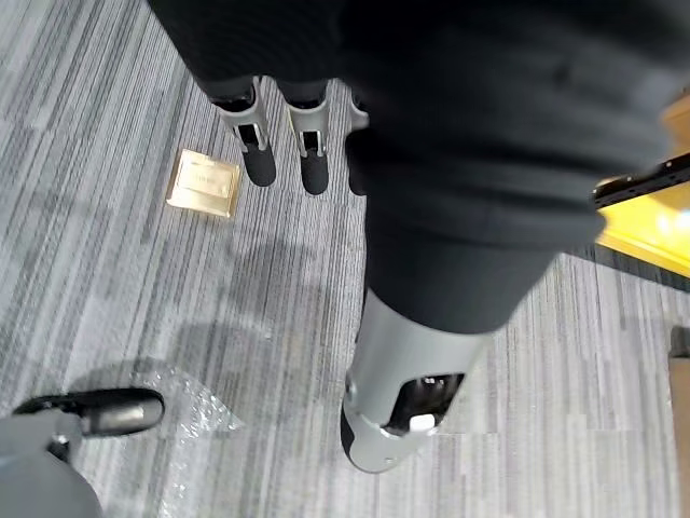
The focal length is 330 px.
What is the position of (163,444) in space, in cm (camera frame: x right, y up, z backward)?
(-29.8, -27.4, -50.5)

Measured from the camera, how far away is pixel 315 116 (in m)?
0.15

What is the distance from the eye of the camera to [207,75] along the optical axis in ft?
0.25

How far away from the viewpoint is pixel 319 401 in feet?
1.92

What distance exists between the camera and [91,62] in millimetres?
567

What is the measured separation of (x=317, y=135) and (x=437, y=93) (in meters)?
0.12

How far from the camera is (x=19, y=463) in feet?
0.67

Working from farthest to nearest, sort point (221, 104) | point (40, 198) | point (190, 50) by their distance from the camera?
point (40, 198), point (221, 104), point (190, 50)

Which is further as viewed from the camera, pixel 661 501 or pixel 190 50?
pixel 661 501

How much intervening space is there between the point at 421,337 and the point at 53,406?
609 millimetres

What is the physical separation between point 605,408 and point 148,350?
1101 millimetres

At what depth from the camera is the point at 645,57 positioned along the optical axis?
0.04 m

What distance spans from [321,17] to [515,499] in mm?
910

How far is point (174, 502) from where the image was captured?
0.49m

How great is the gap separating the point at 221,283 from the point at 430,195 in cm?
56.6

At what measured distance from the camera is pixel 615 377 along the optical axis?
927mm

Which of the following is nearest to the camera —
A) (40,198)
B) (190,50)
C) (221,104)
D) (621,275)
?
(190,50)

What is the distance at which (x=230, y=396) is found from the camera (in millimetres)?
547

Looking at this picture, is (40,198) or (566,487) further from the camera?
(566,487)

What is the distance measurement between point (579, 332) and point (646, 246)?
27.7cm

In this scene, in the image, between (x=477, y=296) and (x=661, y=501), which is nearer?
(x=477, y=296)

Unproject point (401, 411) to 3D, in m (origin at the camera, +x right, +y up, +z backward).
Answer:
(0.015, -0.045, -0.102)

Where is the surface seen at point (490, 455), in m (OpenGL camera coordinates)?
(0.288, -0.400, -0.693)
